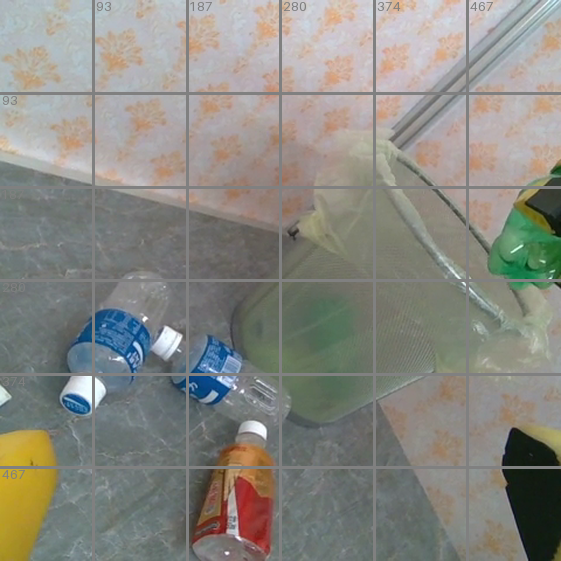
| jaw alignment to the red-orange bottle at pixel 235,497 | 3.4 centimeters to the left, 26.4 centimeters down |
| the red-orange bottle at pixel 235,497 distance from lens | 39.1 centimeters |
